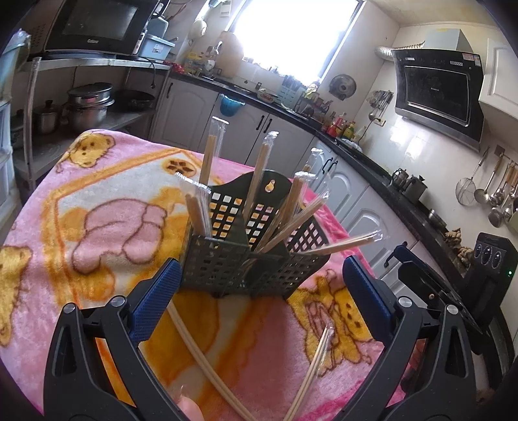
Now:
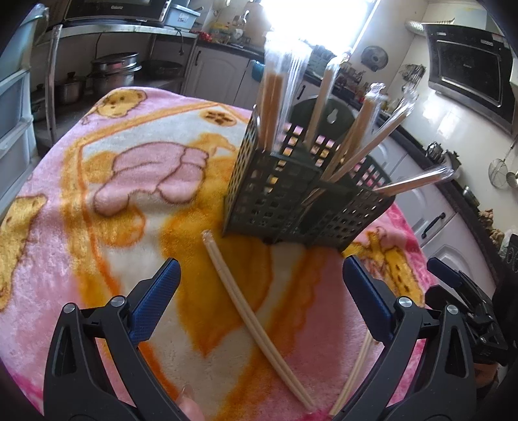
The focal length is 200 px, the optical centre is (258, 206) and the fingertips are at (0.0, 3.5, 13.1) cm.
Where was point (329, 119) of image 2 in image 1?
[267, 189]
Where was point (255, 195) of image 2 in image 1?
[198, 264]
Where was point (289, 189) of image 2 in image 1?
[226, 260]
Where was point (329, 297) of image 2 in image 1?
[271, 340]
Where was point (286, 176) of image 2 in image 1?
[221, 252]
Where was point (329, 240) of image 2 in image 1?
[273, 291]
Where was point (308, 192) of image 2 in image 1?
[242, 262]
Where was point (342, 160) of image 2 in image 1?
[278, 227]
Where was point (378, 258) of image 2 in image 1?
[327, 300]
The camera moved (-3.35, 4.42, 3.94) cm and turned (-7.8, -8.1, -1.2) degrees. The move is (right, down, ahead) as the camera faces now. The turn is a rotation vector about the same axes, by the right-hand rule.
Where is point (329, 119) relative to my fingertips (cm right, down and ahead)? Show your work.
In image 1: (267, 189)
Lens distortion: too large to triangulate
Depth ~ 20.1 cm
Right of the camera ~ 8.1 cm
Down from the camera ~ -9.9 cm
From the fingertips = (right, down, depth) - fingertips = (8.1, -9.9, 20.1) - (0.0, 3.5, 13.1) = (8.1, -13.4, 7.0) cm
Between the fingers? no
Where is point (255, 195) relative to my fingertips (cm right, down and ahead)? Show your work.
In image 1: (198, 264)
Lens distortion: too large to triangulate
Depth ~ 18.0 cm
Right of the camera = (x - centre x) * depth / focal length = (255 - 258) * 18.0 / 200 = -0.3 cm
Down from the camera = (y - centre y) * depth / focal length = (195 - 206) * 18.0 / 200 = -1.0 cm
From the fingertips = (right, down, depth) - fingertips = (-0.3, -1.0, 18.0) - (0.0, 3.5, 13.1) = (-0.3, -4.5, 4.9) cm
Between the fingers? no
